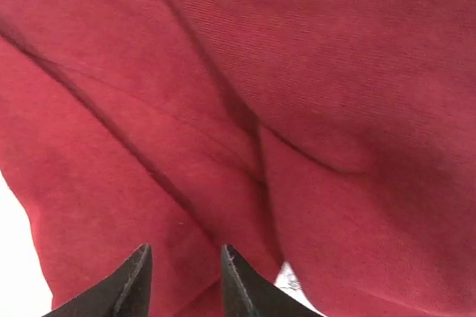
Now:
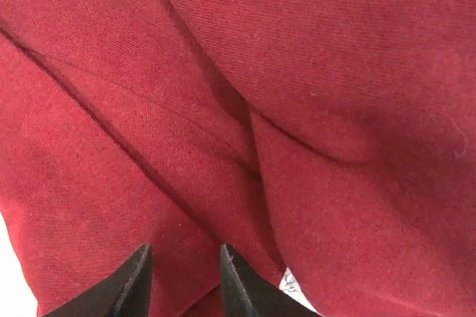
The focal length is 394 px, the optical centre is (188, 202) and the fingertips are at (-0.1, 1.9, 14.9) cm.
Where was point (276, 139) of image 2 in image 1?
[281, 150]
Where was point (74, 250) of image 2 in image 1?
[85, 247]
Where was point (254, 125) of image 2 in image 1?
[262, 137]
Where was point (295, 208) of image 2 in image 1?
[297, 213]
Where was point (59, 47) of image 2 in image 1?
[83, 62]
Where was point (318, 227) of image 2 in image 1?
[318, 230]
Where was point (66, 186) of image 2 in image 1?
[79, 188]
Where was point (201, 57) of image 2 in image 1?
[215, 75]
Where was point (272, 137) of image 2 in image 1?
[278, 148]
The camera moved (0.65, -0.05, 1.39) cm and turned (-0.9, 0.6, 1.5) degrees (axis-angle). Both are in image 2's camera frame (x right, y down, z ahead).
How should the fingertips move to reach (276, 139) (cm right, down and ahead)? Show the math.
In image 1: (281, 150)
Lens distortion: small
Without the rotation = (281, 150) rotated by (0.9, -0.6, -1.5) degrees = (275, 141)
Shift in y = 141 − 139 = 2 px, too small to triangulate
Depth ≈ 13.3 cm
Right of the camera = (x − centre x) × depth ÷ focal length = (276 − 188) × 13.3 ÷ 394 = 3.0 cm
Down from the camera = (y − centre y) × depth ÷ focal length = (139 − 202) × 13.3 ÷ 394 = -2.1 cm
From the fingertips = (right, down, depth) − fingertips = (3.0, -2.1, 13.3) − (-0.1, 1.9, 14.9) = (3.1, -4.0, -1.6) cm
Would the fingertips close on that exact spot? no
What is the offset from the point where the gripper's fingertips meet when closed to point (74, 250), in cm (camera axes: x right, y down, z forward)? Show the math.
In image 1: (85, 247)
Lens distortion: small
Without the rotation = (85, 247) rotated by (0.9, -0.6, -1.5) degrees = (82, 244)
Shift in x = 82 − 74 = 8 px, too small to triangulate
Depth ≈ 17.4 cm
Right of the camera = (x − centre x) × depth ÷ focal length = (74 − 188) × 17.4 ÷ 394 = -5.0 cm
Down from the camera = (y − centre y) × depth ÷ focal length = (250 − 202) × 17.4 ÷ 394 = 2.1 cm
From the fingertips = (right, down, depth) − fingertips = (-5.0, 2.1, 17.4) − (-0.1, 1.9, 14.9) = (-4.9, 0.2, 2.5) cm
Would the fingertips close on that exact spot? no
